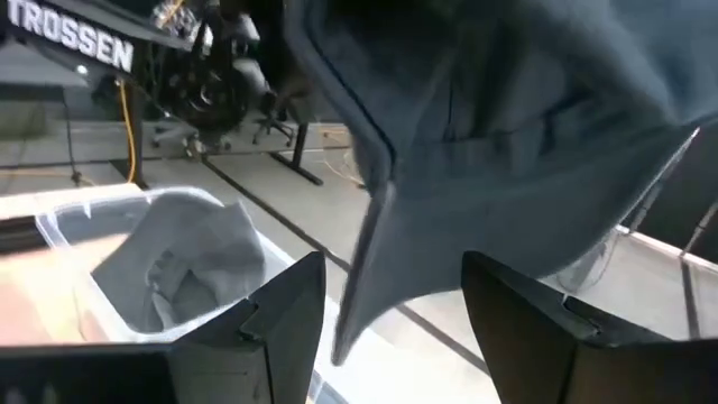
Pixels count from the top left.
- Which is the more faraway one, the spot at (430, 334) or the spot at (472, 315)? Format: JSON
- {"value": "spot at (430, 334)"}
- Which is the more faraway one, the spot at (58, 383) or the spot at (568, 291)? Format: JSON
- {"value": "spot at (568, 291)"}
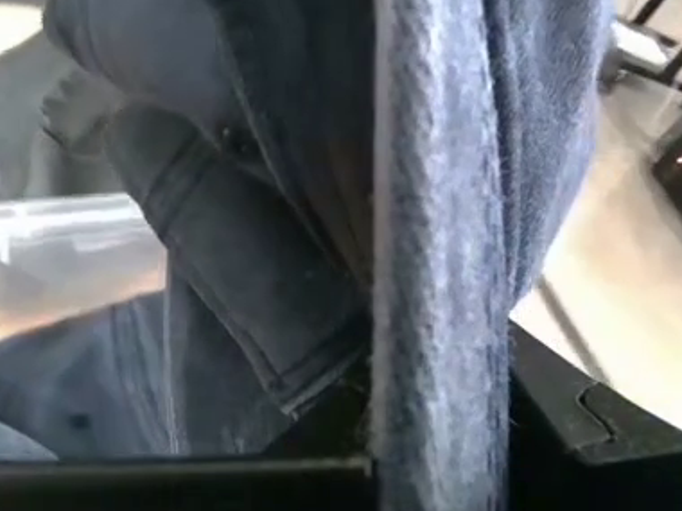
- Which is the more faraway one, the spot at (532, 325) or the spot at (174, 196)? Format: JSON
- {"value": "spot at (532, 325)"}
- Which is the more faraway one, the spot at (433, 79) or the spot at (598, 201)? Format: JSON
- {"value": "spot at (598, 201)"}
